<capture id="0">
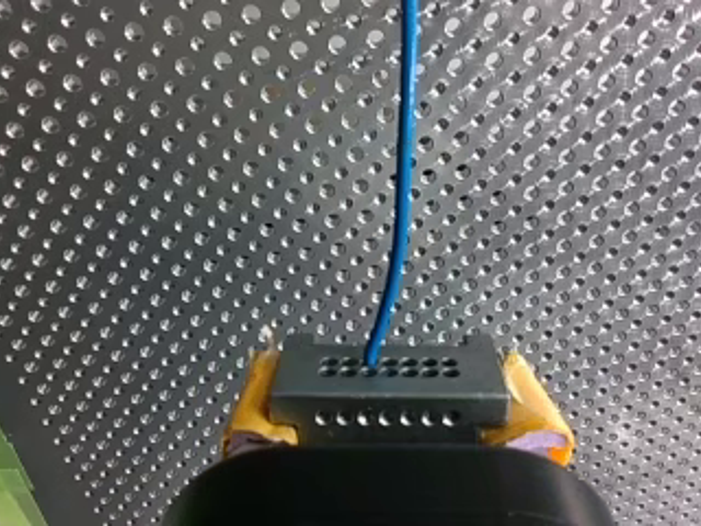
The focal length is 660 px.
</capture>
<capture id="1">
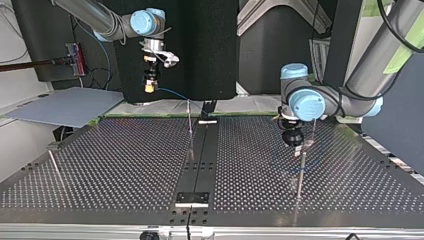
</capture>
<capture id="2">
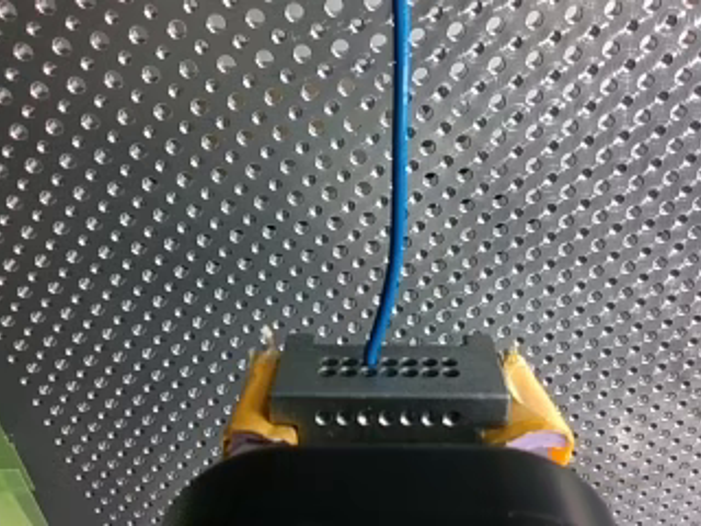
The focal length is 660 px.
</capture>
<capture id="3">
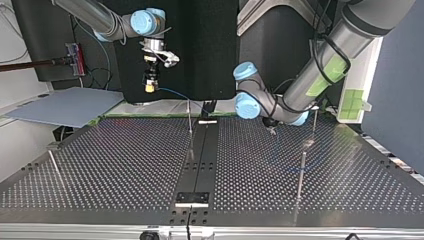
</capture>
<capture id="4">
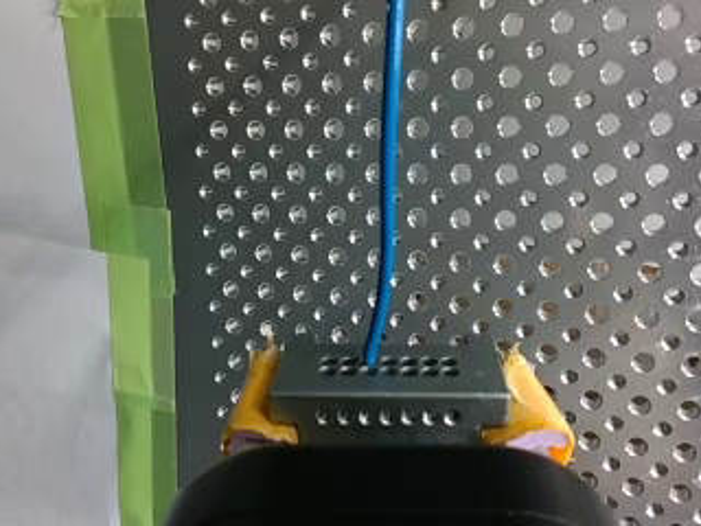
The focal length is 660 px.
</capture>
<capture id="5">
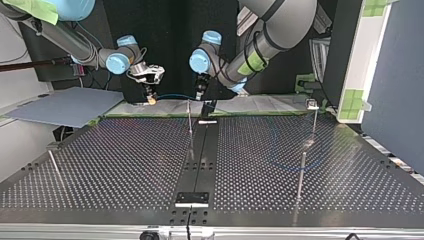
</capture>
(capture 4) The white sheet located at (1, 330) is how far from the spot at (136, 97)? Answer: 178 millimetres
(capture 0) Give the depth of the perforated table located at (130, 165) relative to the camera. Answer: 380 millimetres
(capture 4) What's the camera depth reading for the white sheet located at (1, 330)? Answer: 412 millimetres
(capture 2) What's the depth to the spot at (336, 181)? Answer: 386 millimetres
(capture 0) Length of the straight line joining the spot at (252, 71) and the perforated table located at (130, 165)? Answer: 90 millimetres
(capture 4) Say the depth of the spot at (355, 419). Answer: 112 millimetres
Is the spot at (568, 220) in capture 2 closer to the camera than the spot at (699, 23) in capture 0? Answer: No
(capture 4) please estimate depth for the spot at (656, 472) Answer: 291 millimetres
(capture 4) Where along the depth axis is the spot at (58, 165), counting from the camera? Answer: 365 millimetres
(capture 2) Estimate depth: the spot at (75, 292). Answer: 426 millimetres
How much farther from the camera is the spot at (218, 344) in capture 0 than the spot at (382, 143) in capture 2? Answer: 77 millimetres
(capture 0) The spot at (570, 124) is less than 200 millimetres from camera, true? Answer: No
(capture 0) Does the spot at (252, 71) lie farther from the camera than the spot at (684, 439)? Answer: No
